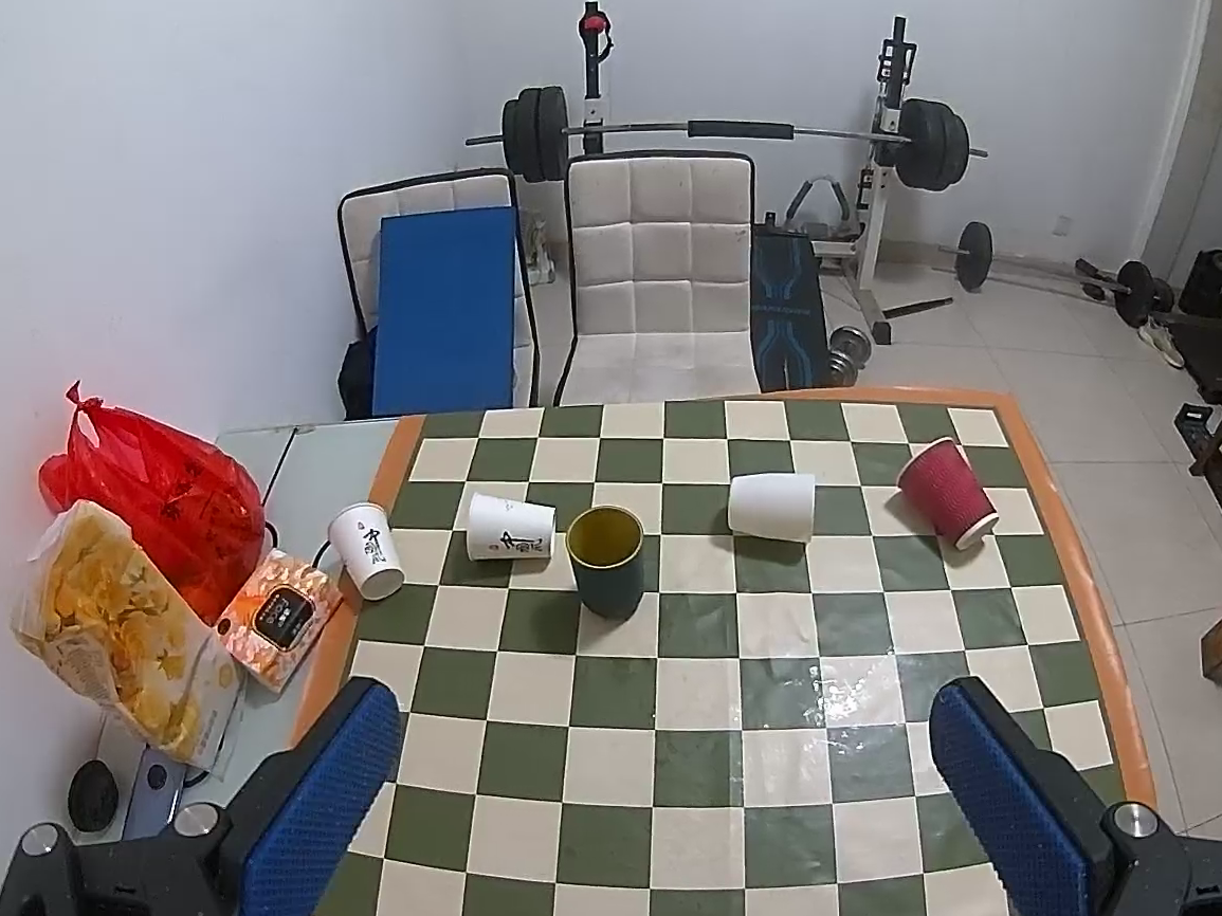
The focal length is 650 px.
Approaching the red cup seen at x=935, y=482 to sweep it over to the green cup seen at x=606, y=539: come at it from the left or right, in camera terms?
right

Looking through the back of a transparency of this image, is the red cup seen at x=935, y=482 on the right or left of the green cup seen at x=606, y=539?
left

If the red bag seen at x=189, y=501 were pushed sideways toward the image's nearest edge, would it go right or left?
left

